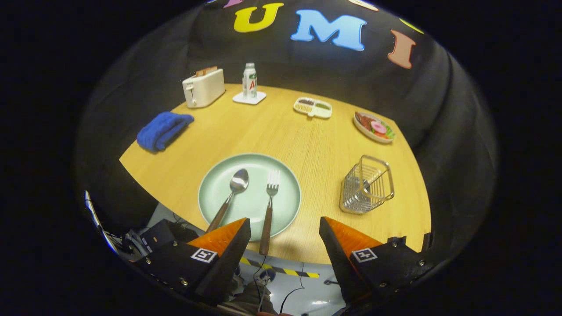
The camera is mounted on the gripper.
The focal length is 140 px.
Prompt: Say the depth of the divided dish at [312, 107].
Options: 26.5 cm | 12.9 cm | 54.4 cm
Response: 54.4 cm

Prompt: The white toaster at [203, 87] is how far from the surface at [219, 140]?
Options: 46.2 cm | 32.5 cm
Response: 32.5 cm

Prompt: Camera-to-white toaster at [203, 87] range?
Options: 137.2 cm | 44.3 cm | 78.0 cm
Response: 44.3 cm

Prompt: How far away does the fork at [270, 202] sit from the point where this was shot?
Options: 6.4 cm | 13.1 cm | 3.1 cm | 27.0 cm
Response: 27.0 cm

